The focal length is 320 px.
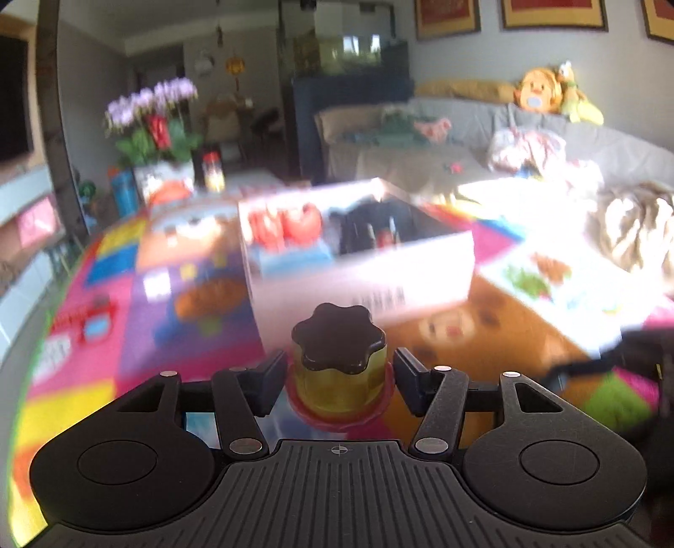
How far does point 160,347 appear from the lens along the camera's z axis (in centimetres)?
25.5

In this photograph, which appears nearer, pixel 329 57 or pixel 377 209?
pixel 377 209

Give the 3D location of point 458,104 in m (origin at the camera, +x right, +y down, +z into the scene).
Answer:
(0.699, -1.010, 1.541)

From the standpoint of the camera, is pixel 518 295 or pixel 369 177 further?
pixel 369 177

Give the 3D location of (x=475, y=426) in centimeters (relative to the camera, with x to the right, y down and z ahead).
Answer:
(8.7, 9.4, 17.0)

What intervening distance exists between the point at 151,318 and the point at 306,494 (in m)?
0.312

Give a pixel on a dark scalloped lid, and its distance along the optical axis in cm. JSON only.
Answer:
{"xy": [339, 341], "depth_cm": 13.3}

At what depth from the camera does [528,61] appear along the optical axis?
3.820 feet

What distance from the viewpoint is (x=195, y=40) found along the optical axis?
12.650ft

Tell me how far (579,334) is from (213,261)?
425 millimetres

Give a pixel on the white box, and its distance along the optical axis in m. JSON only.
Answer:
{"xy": [362, 274], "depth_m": 0.237}

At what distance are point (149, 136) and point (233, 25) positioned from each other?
4883 millimetres

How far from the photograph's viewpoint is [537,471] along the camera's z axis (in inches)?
1.77

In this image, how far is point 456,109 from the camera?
1571 millimetres

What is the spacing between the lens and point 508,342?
0.779ft

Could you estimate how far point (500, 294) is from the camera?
11.70 inches

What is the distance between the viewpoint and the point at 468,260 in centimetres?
26.5

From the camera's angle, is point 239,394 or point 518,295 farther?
point 518,295

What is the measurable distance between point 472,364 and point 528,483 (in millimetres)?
193
